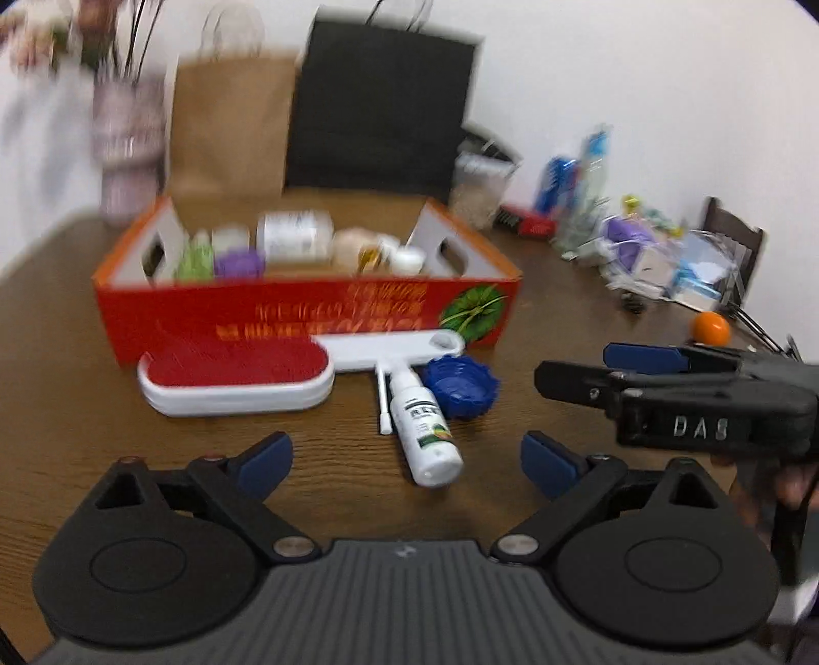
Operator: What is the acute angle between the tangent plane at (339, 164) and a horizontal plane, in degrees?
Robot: about 87 degrees
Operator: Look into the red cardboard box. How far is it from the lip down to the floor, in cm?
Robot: about 7 cm
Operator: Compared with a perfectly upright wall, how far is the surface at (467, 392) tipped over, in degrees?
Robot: about 84 degrees
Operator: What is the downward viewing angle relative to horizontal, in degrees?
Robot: about 33 degrees
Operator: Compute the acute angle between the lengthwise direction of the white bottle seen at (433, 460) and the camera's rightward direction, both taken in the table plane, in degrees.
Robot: about 69 degrees
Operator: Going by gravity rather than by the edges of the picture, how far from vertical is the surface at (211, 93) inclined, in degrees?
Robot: about 9 degrees
